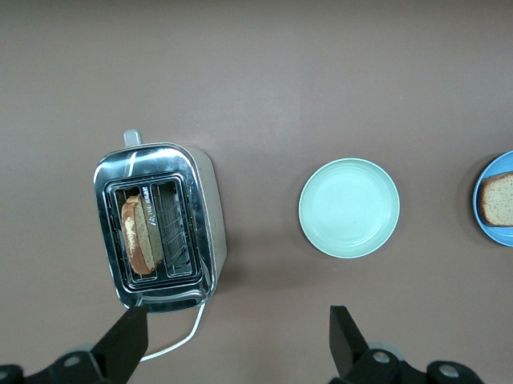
Question: Say whether the arm needs to shift left or right to align with the toaster @ (171, 175).
Answer: Left.

Question: What's the camera depth reading for the toaster @ (171, 175)?
Answer: 43.4 cm.

